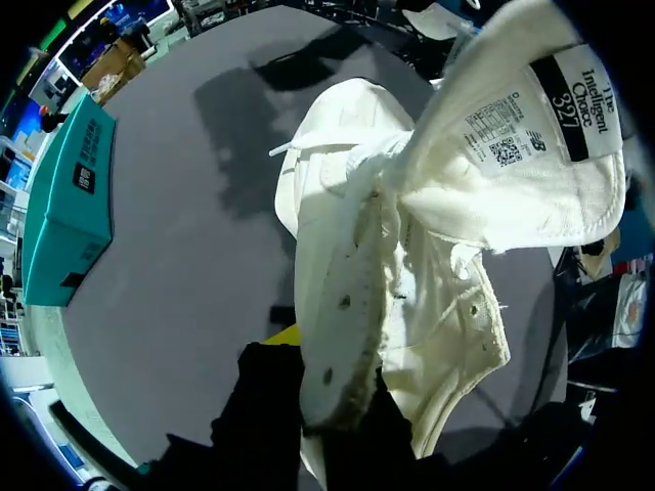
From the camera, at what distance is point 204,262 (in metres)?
0.222

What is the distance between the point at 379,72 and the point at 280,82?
17.0 cm

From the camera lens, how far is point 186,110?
0.272 meters

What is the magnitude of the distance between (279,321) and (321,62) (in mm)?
410

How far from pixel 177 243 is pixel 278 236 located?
133 millimetres

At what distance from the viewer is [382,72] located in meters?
0.277

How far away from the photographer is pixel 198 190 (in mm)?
239

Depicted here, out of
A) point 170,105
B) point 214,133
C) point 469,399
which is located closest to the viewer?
point 469,399

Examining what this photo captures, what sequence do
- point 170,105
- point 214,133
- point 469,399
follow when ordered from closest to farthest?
point 469,399, point 214,133, point 170,105

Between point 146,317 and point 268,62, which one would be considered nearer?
point 146,317

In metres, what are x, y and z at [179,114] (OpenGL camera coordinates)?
(-0.249, 0.232, -0.272)

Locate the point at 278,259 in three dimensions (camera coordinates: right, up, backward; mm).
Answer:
(-42, -15, -221)

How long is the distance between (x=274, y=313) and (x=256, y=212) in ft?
0.364

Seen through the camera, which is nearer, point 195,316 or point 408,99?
point 195,316

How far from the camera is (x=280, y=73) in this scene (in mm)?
280

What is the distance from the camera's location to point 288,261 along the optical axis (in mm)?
220

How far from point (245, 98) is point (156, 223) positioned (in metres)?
0.229

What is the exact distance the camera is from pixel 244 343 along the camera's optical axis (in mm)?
205

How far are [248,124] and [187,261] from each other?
199mm

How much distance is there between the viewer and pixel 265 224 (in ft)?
0.749

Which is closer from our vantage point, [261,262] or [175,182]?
[261,262]

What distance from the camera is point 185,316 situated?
21.0 centimetres

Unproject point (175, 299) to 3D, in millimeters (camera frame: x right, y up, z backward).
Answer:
(-175, -66, -214)
